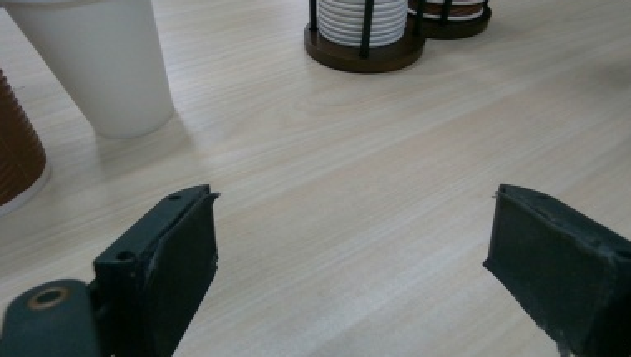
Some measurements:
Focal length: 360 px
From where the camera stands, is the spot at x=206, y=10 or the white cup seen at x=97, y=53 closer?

the white cup seen at x=97, y=53

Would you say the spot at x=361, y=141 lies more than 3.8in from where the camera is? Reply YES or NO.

YES

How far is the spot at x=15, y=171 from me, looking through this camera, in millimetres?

approximately 188mm

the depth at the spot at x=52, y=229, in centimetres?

approximately 18.4cm

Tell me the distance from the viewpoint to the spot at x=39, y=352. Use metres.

approximately 0.050m

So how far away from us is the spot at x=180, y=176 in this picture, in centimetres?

approximately 21.0cm

